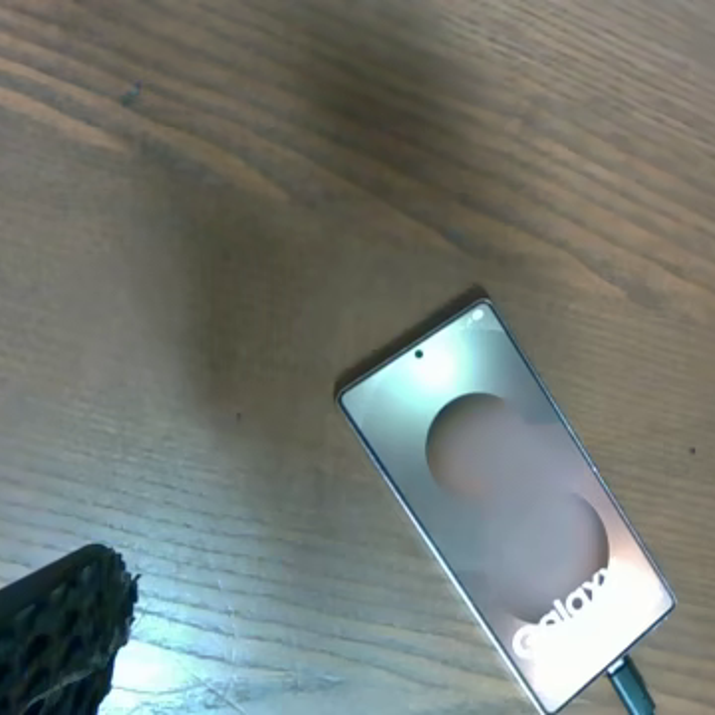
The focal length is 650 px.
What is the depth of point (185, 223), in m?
0.251
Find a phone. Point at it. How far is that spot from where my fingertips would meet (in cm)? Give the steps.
Where the fingertips would meet: pixel (438, 587), depth: about 9.5 cm
Phone: pixel (501, 499), depth: about 26.7 cm
Ahead = object depth - fingertip depth = 26.7 - 9.5 = 17.2 cm
Right of the fingertips: about 2.4 cm
Down from the fingertips: about 2.4 cm
Straight-line distance = sqrt(ahead^2 + right^2 + down^2) = sqrt(17.2^2 + 2.4^2 + 2.4^2) = 17.5 cm
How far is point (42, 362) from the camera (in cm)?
23.2
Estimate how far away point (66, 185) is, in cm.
24.0
